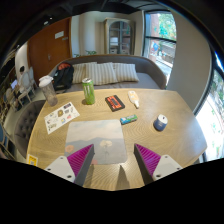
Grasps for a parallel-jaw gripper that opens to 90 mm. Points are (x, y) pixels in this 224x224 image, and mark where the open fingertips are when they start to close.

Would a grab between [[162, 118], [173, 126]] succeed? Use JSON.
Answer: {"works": false, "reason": "finger_hits_object"}

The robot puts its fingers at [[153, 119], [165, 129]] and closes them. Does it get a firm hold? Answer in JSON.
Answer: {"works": true}

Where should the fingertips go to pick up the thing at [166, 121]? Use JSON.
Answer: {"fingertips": [[153, 119], [166, 128]]}

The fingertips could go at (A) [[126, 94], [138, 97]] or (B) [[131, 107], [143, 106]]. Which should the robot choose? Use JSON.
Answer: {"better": "A", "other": "off_balance"}

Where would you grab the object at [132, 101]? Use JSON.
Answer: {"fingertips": [[128, 100], [139, 99]]}

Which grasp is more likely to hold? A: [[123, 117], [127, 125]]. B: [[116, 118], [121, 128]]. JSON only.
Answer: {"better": "A", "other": "slips"}

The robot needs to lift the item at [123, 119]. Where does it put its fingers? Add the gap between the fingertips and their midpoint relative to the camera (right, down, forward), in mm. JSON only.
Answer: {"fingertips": [[125, 115], [131, 125]], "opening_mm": 66, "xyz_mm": [82, 44, 435]}

